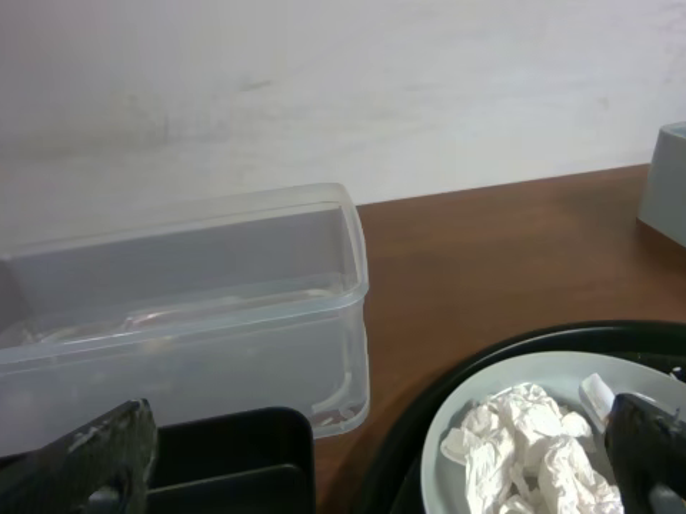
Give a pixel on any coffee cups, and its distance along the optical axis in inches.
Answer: I don't see any coffee cups in this image.
